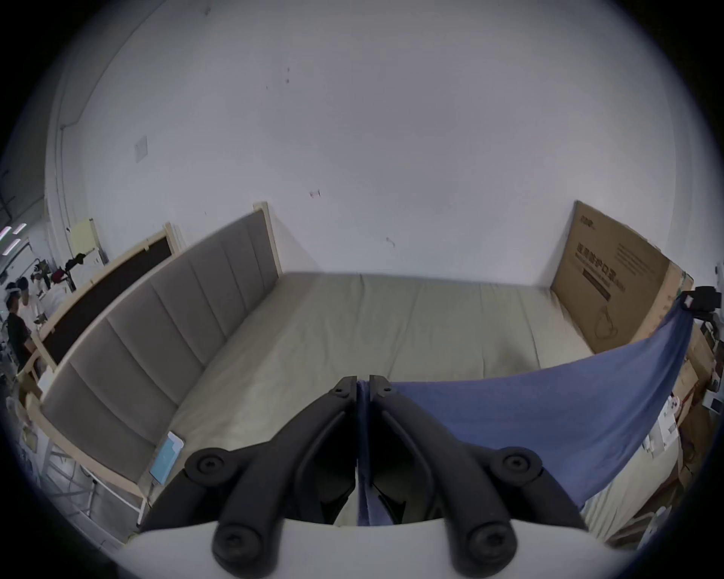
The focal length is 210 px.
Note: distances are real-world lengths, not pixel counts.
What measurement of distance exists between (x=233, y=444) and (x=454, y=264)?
3.520ft

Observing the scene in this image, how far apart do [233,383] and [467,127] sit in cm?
121.3

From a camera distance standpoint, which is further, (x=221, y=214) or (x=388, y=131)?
(x=221, y=214)

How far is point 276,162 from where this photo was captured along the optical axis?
799mm

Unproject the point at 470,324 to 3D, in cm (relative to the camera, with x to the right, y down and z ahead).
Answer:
(39.0, 12.3, 70.9)

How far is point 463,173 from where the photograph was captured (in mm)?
720

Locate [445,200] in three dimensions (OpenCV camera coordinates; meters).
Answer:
(0.345, -0.373, 0.798)

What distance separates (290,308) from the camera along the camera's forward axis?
2.725 ft

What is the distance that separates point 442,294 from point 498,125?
763mm

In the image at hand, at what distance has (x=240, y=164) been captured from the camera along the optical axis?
2.662 ft

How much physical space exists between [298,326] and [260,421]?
1.203 ft

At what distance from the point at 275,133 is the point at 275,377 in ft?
3.15

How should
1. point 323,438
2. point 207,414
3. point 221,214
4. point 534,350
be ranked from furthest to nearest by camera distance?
point 221,214 → point 534,350 → point 207,414 → point 323,438

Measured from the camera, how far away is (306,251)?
1.03 metres

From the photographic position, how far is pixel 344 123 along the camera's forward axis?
2.225ft

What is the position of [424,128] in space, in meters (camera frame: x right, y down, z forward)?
(0.239, -0.621, 0.647)

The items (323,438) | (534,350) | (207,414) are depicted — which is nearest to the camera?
(323,438)

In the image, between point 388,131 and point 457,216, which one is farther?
point 457,216

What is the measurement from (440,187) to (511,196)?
0.33 m

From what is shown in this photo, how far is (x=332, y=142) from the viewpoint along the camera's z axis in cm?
73.0

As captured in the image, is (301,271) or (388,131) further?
(301,271)

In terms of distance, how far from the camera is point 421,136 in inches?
26.29

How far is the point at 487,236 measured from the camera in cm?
84.2
